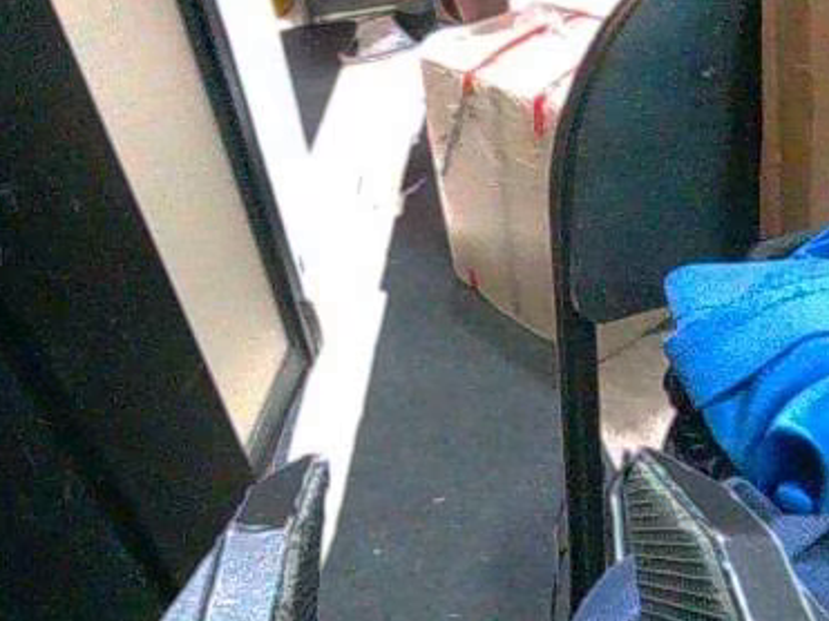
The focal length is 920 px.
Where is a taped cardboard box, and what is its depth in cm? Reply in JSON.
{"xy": [501, 72], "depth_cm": 102.0}
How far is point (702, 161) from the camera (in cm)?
42.8
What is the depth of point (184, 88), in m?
0.950
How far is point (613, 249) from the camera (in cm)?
44.2
